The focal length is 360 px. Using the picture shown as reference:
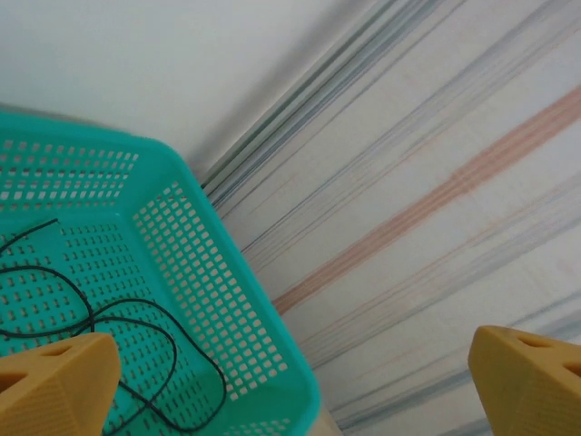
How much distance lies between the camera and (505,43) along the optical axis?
0.449 meters

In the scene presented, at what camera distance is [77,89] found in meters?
0.387

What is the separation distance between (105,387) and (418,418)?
1.872 feet

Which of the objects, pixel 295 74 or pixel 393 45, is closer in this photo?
pixel 393 45

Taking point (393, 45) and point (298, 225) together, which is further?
point (298, 225)

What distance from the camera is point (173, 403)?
1.151 ft

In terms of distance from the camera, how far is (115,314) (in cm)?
36.1

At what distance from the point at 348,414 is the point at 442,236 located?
0.331 m

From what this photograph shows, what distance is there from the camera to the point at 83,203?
1.289 ft

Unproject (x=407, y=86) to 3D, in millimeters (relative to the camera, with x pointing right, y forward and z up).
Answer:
(173, 505, 185)

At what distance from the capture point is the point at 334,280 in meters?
0.576

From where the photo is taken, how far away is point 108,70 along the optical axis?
0.389 metres

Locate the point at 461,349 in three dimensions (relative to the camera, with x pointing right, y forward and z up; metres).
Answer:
(0.249, 0.499, -0.190)

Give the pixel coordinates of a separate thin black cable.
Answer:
(136, 321)

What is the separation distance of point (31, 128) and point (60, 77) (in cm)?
9.9

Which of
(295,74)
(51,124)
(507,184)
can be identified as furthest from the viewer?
(295,74)

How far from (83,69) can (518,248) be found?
0.565 meters

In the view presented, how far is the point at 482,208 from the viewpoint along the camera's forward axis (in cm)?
47.7

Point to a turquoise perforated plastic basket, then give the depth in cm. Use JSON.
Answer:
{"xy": [228, 301], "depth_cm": 40.0}
